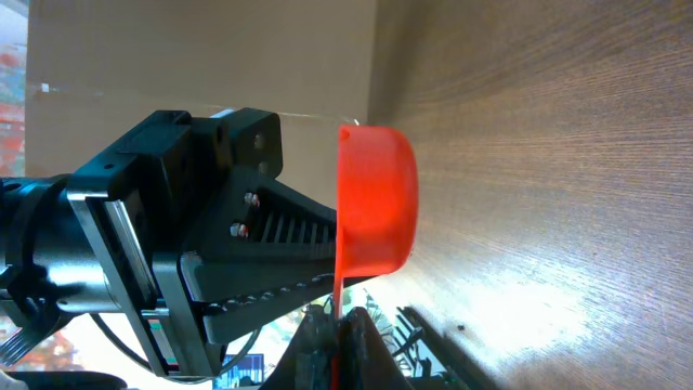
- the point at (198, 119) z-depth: 0.14 metres
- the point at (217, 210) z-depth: 0.13 metres
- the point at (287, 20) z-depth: 0.85 metres
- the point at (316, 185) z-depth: 0.89 metres
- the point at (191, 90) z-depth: 0.82 metres
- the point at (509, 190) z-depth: 0.35 metres
